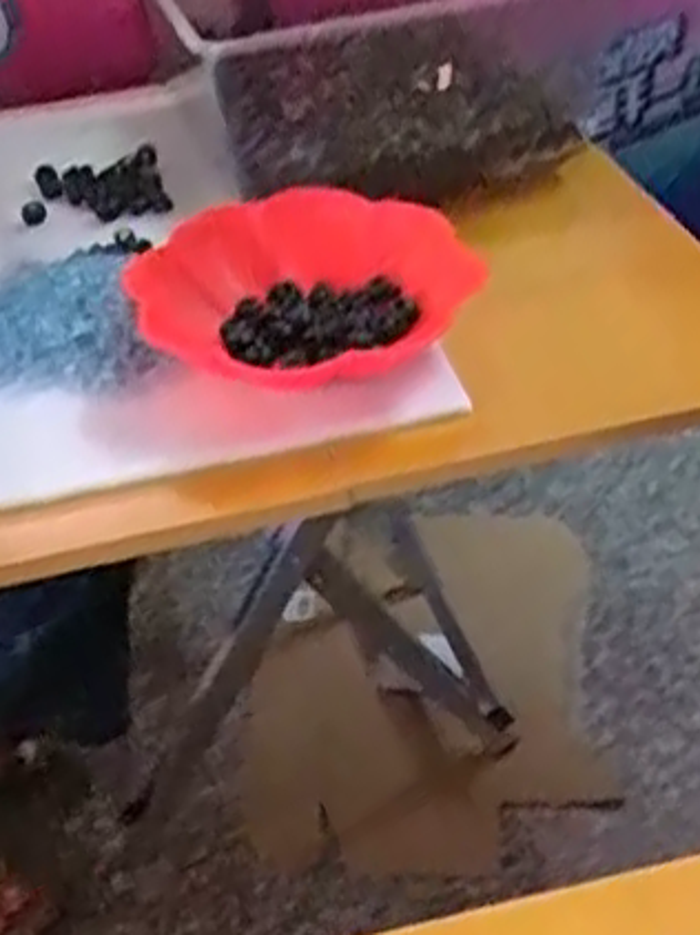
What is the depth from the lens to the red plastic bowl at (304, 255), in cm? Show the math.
Edge pixels: (137, 327), (480, 257)
Physical span across the view ≈ 22.4 cm
Apparent span = sqrt((480 - 137)^2 + (327 - 257)^2) = 350 px
Focal length ≈ 1280 px
Distance = focal length * physical span / apparent span = 1280 * 22.4 / 350 = 81.9 cm
